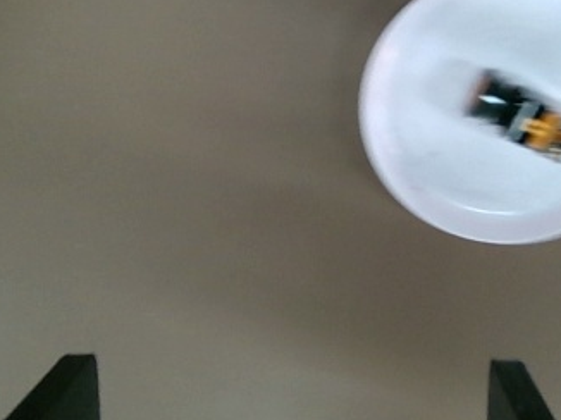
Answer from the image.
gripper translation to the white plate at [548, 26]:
139mm to the right, 96mm up, 256mm forward
